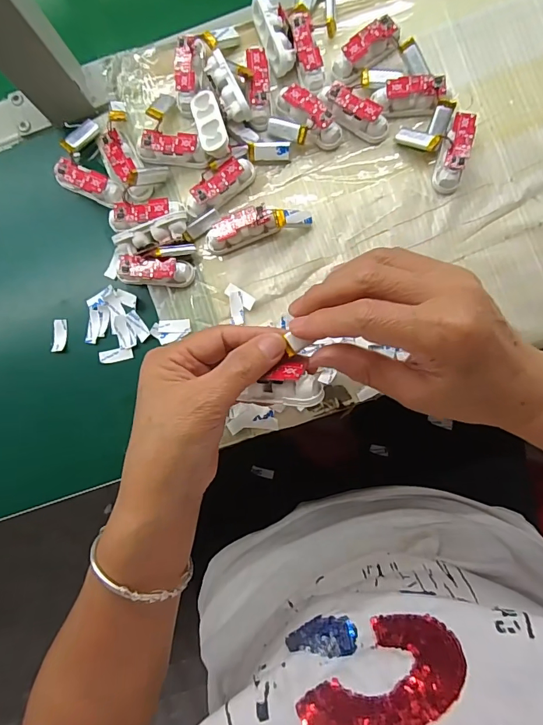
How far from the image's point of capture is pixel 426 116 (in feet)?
1.07

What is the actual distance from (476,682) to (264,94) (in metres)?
0.40

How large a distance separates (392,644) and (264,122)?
37.5 centimetres

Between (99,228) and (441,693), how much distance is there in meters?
0.38

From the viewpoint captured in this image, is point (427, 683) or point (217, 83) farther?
point (217, 83)

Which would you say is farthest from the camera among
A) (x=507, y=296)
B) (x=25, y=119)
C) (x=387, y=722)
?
(x=25, y=119)

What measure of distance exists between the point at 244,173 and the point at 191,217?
5.5 cm

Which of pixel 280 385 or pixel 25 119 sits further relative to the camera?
pixel 25 119

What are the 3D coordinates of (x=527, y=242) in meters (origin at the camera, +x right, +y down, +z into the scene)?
(0.195, -0.092, 0.317)

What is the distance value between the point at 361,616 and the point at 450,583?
0.264 ft

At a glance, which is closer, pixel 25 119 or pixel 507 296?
pixel 507 296

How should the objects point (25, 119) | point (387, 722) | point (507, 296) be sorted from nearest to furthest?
1. point (387, 722)
2. point (507, 296)
3. point (25, 119)

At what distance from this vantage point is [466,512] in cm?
40.4

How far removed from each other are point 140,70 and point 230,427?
305mm

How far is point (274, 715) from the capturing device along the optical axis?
0.24m

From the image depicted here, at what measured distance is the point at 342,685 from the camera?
0.24m

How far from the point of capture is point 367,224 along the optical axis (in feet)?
1.08

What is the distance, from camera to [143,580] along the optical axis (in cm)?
24.5

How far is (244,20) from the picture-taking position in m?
0.34

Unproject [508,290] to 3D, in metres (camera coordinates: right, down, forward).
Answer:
(0.179, -0.054, 0.314)

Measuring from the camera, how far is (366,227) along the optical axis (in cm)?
32.8

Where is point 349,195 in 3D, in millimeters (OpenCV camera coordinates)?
(62, -134, 331)

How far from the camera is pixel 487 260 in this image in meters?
0.32
